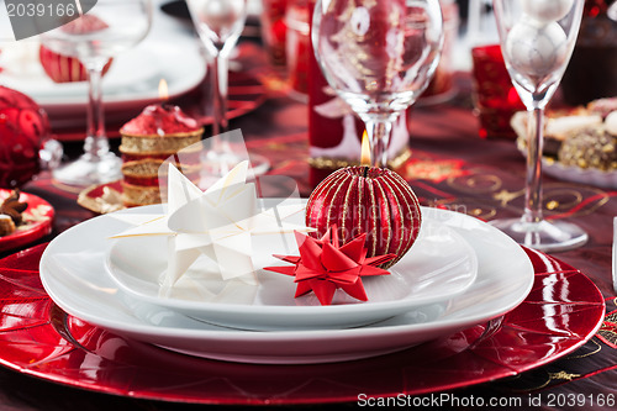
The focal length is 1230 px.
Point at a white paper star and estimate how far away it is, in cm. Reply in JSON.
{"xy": [214, 226], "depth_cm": 69.2}
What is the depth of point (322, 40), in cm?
82.3
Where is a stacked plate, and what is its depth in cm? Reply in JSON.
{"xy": [270, 310], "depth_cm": 60.2}
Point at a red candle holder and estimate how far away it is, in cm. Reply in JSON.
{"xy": [494, 93], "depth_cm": 115.6}
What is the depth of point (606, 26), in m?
1.209
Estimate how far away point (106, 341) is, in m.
0.646
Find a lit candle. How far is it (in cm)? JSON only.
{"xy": [367, 207], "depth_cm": 70.4}
